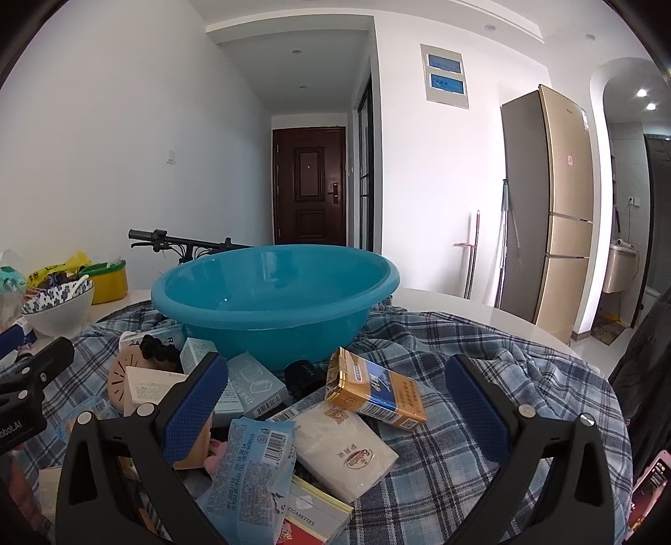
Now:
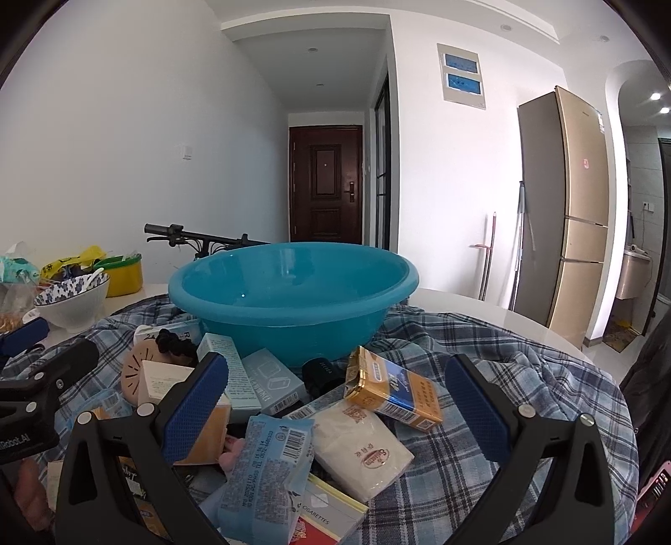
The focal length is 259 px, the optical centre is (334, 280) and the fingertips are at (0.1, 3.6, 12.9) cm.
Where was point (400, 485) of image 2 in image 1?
[386, 485]
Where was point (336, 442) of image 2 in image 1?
[318, 444]
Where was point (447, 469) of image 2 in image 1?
[432, 468]
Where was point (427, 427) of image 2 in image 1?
[410, 426]
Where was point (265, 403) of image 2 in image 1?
[248, 406]
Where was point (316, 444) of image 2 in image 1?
[298, 445]
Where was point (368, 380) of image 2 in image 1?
[348, 381]
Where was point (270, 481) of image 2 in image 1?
[253, 483]
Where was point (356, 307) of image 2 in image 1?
[337, 308]
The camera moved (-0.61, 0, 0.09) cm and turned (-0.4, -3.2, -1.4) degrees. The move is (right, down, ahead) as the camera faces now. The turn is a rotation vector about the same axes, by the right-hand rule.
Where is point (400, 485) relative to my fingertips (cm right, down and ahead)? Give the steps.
Same point in image 1: (386, 485)
Lens distortion: too large to triangulate
Depth by eye ≈ 14.0 cm
Right of the camera ≈ 4.9 cm
Down from the camera ≈ 15.1 cm
Offset = (right, down, depth) - fingertips = (4.9, 15.1, 14.0) - (0.1, 3.6, 12.9) = (4.8, 11.5, 1.1) cm
Between the fingers? no
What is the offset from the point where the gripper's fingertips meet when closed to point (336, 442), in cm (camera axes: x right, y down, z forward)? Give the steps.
Same point in image 1: (318, 444)
Lens distortion: too large to triangulate
Depth by eye ≈ 14.9 cm
Right of the camera ≈ 0.1 cm
Down from the camera ≈ 11.0 cm
Offset = (right, down, depth) - fingertips = (0.1, 11.0, 14.9) - (0.1, 3.6, 12.9) = (0.0, 7.4, 2.0) cm
Between the fingers? no
